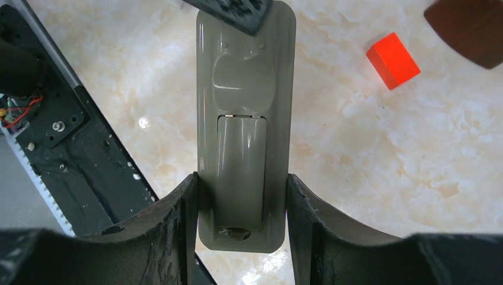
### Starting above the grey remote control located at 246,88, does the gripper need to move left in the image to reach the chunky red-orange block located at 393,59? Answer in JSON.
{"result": "no"}

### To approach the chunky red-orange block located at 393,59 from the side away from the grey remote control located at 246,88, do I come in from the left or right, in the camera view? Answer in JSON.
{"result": "right"}

